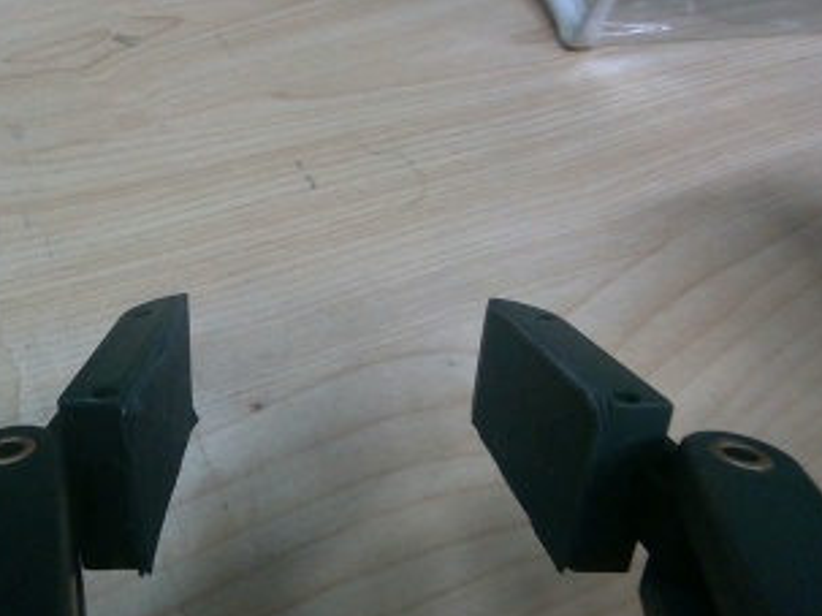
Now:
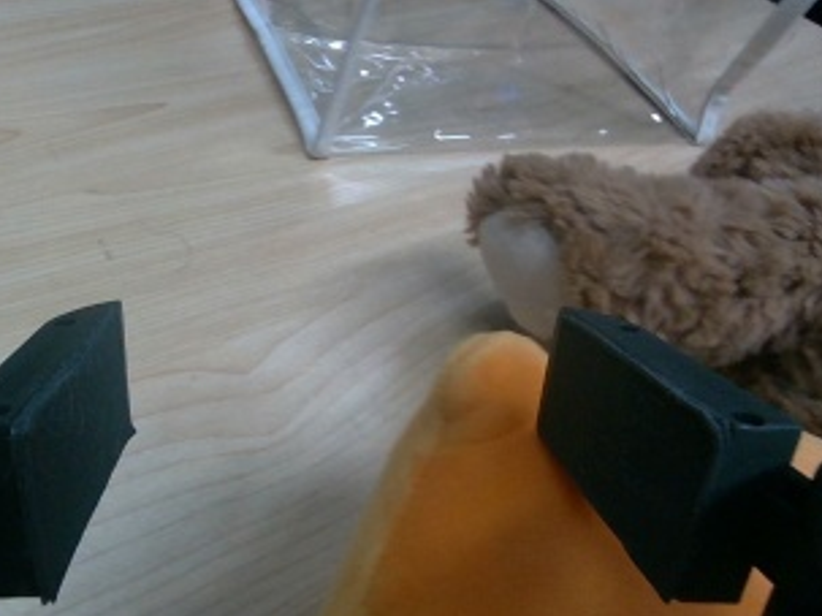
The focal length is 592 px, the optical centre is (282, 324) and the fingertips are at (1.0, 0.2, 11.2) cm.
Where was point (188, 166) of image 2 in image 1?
[403, 62]
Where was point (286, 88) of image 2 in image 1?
out of view
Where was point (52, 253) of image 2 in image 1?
[238, 179]
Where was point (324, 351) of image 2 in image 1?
[633, 329]
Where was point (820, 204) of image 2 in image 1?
out of view
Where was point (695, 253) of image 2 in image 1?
out of view
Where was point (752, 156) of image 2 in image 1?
out of view
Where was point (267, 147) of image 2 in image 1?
[505, 35]
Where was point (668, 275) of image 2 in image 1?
out of view
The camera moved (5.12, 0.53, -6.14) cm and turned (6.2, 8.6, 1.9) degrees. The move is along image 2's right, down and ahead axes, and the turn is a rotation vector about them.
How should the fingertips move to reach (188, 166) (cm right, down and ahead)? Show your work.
Match in image 1: (403, 62)
Lens distortion: small
Without the rotation = (403, 62) rotated by (-6.2, -8.6, -1.9) degrees = (302, 137)
Parallax in x = 302 - 188 = 114 px
Pixels from centre = 302 - 282 = 20 px
Depth = (focal length * move right - pixels from centre * move ahead) / parallax = (592 * 5.12 - 20 * (-6.14)) / 114 = (3031.04 - (-122.8)) / 114 = 3153.84 / 114 = 27.7 cm
Right of the camera = (x - centre x) * depth / focal length = (188 - 282) * 27.7 / 592 = -4.4 cm
Down from the camera = (y - centre y) * depth / focal length = (166 - 324) * 27.7 / 592 = -7.4 cm
Offset = (right, down, depth) - fingertips = (-4.4, -7.4, 27.7) - (1.0, 0.2, 11.2) = (-5.4, -7.6, 16.5) cm
Is that point where the fingertips would close? no
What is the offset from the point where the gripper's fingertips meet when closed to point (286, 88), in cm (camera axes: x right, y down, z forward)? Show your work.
Match in image 1: out of view, so can't triangulate
Depth ≈ 31.4 cm
Right of the camera = (x - centre x) * depth / focal length = (286 - 282) * 31.4 / 592 = 0.2 cm
Down from the camera = (y - centre y) * depth / focal length = (88 - 324) * 31.4 / 592 = -12.5 cm
Offset = (right, down, depth) - fingertips = (0.2, -12.5, 31.4) - (1.0, 0.2, 11.2) = (-0.8, -12.7, 20.2) cm
Is that point where the fingertips would close? no
